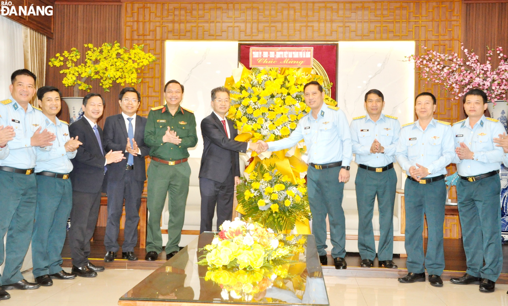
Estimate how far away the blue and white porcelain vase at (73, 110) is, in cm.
546.9
